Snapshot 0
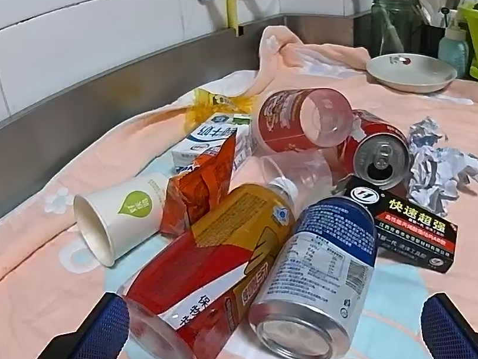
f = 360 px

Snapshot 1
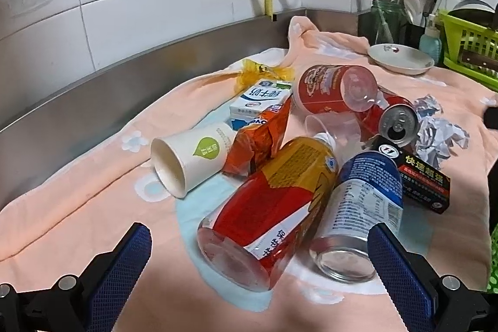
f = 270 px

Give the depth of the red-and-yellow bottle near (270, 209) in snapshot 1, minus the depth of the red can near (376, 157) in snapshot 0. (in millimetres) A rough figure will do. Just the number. -130
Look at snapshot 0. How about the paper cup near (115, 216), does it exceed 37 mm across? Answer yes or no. yes
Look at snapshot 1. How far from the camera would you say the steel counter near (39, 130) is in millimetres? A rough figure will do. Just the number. 270
